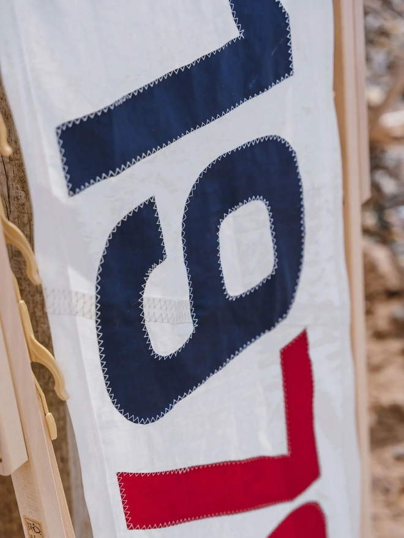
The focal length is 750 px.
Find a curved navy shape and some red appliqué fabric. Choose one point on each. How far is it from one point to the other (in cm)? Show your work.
Curved navy shape: pixel (210, 301), depth ≈ 95.3 cm
Red appliqué fabric: pixel (240, 473), depth ≈ 100.7 cm
Gap in the image plane ≈ 23.7 cm
Depth gap = 100.7 − 95.3 = 5.4 cm
Distance = √(gap in the image plane² + depth gap²) = √(23.7² + 5.4²) = 24.3 cm
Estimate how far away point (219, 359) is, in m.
0.968
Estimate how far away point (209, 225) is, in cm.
93.9
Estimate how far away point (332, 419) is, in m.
1.134
